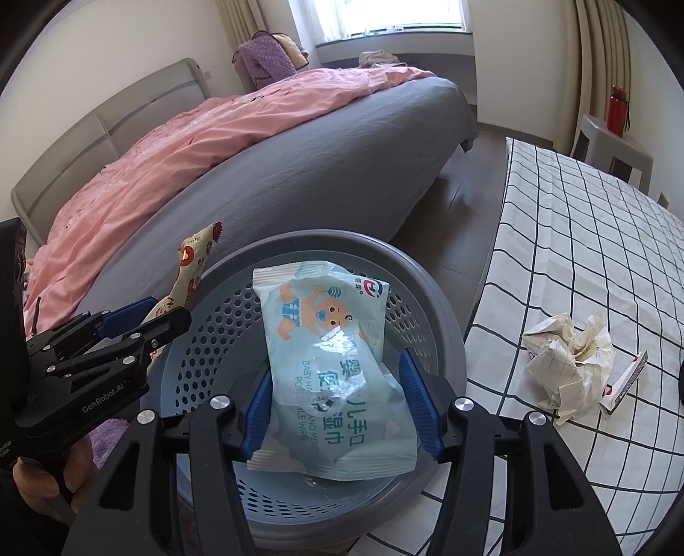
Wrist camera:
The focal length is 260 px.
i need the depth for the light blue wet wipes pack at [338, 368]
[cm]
I'd say 9.9 cm.

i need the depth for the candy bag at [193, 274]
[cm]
I'd say 16.2 cm.

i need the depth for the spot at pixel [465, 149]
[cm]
I'd say 95.5 cm.

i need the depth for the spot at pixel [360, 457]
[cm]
I'd say 9.2 cm.

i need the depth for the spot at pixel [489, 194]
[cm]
I'd say 101.0 cm.

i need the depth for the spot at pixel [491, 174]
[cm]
I'd say 110.5 cm.

